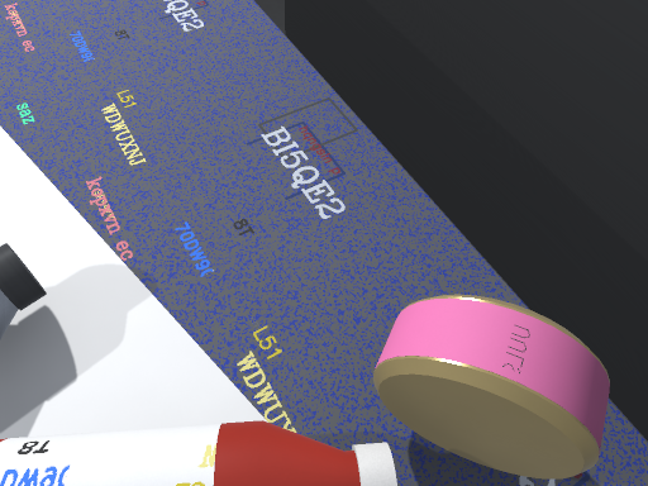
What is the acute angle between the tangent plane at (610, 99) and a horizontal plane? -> About 90 degrees.
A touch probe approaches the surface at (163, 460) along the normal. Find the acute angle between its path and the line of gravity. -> About 23 degrees.
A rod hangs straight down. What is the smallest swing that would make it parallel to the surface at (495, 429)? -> About 0 degrees.
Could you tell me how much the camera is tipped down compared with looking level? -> About 57 degrees.
